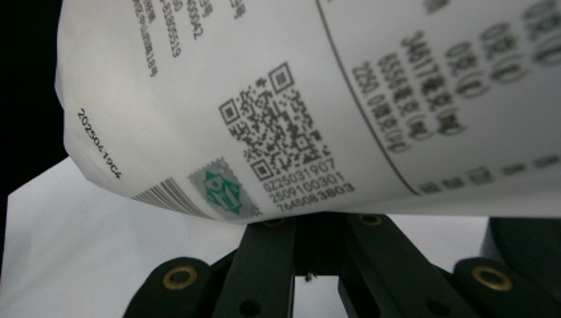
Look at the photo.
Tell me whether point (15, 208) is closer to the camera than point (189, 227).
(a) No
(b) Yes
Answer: a
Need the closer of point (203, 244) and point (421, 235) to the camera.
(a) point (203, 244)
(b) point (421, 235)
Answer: b
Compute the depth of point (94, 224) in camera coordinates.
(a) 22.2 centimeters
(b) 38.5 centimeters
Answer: a
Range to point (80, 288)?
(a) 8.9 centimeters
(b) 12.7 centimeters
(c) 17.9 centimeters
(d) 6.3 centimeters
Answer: c
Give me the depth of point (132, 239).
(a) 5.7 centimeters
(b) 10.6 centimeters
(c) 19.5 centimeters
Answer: c
